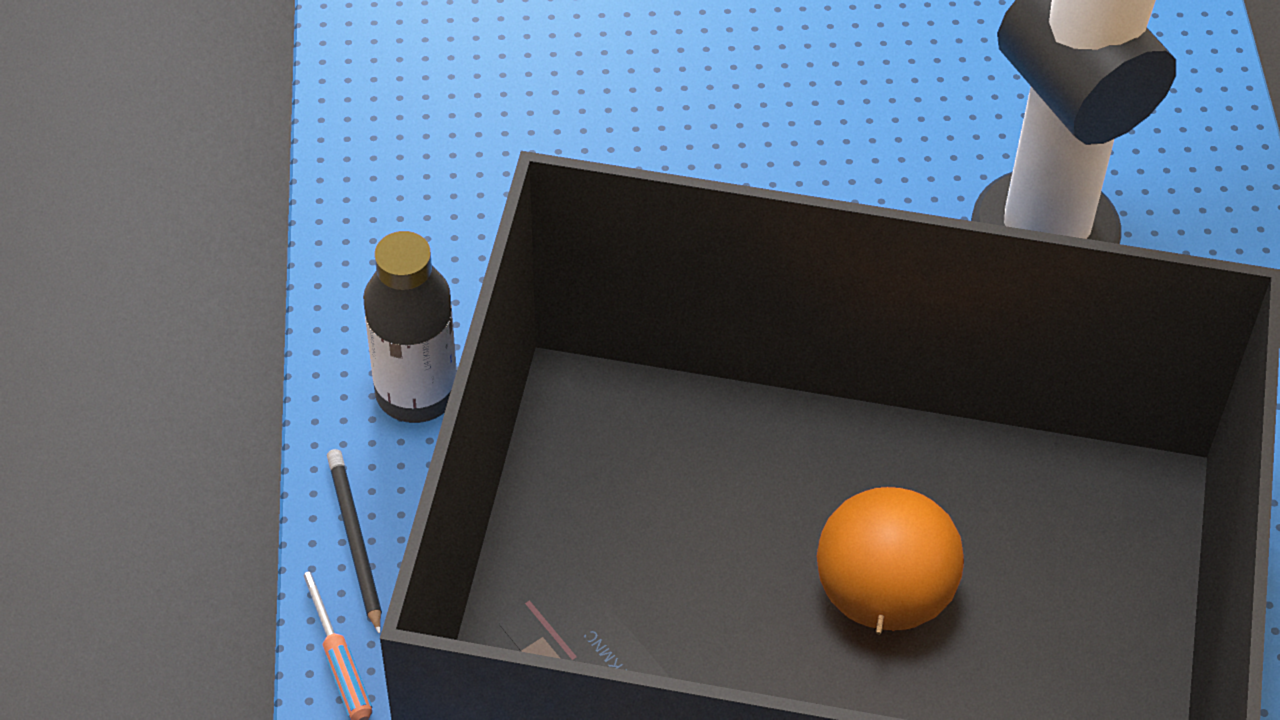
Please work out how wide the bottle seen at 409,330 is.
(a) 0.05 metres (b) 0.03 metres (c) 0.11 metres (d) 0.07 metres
a
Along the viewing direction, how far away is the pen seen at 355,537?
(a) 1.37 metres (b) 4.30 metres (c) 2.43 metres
a
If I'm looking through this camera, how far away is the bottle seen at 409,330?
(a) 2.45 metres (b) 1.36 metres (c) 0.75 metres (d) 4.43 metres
b
